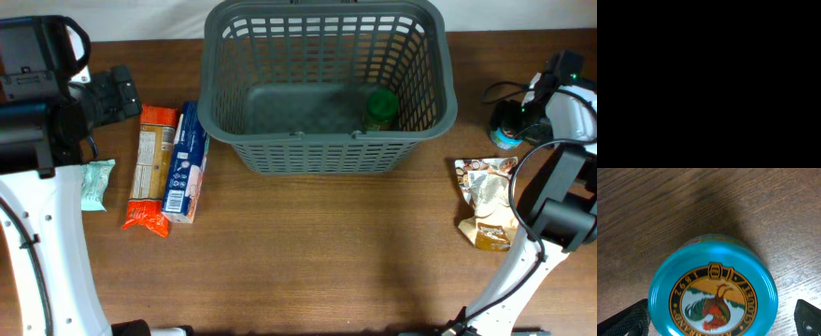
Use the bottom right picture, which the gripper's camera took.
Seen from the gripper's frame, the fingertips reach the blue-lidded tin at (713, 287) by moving 0.5cm left, 1.9cm up and 0.4cm back.
